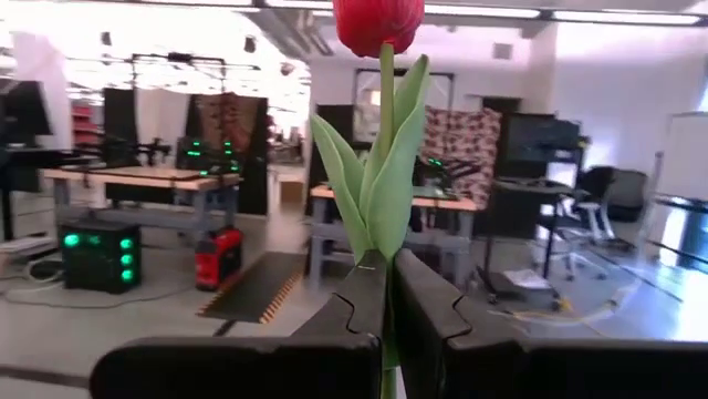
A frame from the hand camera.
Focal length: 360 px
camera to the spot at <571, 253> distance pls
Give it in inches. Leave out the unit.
154.3

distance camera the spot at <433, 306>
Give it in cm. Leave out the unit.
6.8

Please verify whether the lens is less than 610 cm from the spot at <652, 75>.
Yep

